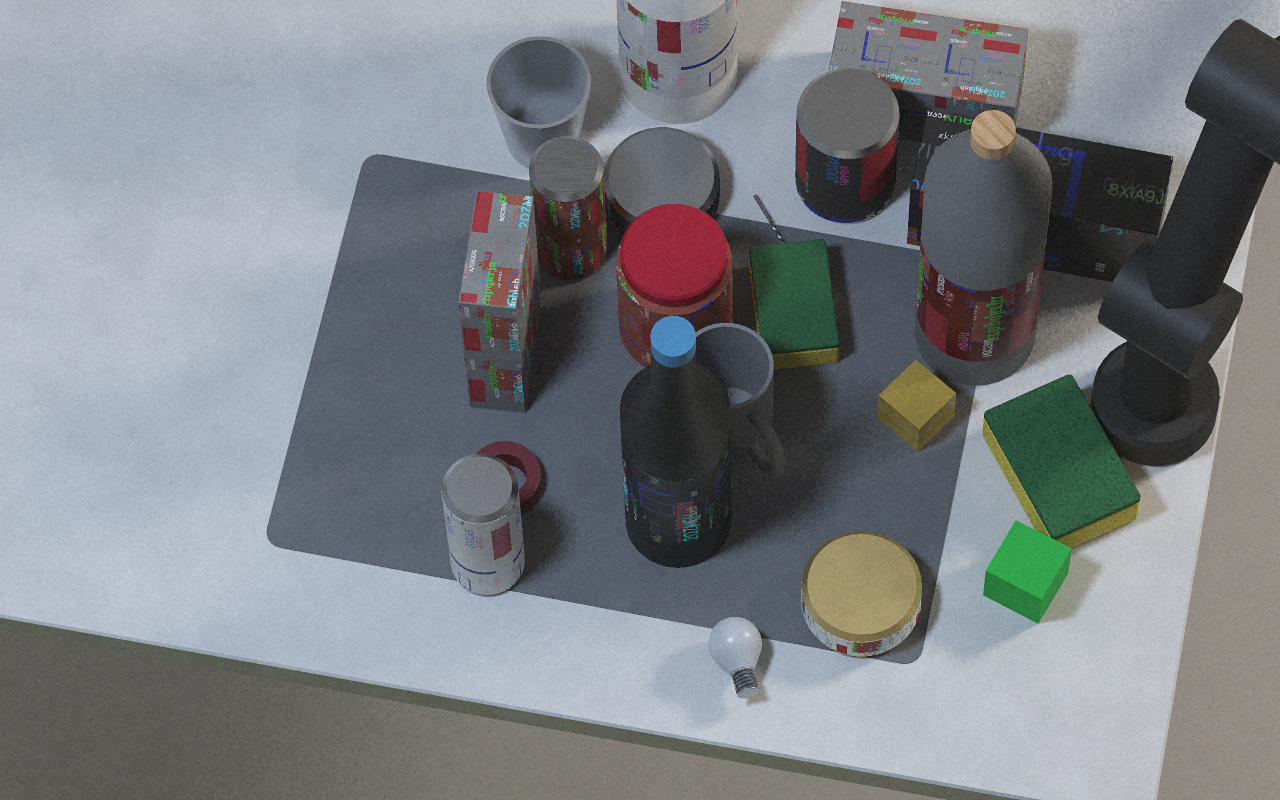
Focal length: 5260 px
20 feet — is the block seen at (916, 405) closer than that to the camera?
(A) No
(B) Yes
(B)
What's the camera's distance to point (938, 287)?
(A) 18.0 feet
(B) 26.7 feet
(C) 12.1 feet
(C)
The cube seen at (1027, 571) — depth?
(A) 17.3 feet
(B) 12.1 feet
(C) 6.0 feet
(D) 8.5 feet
(B)
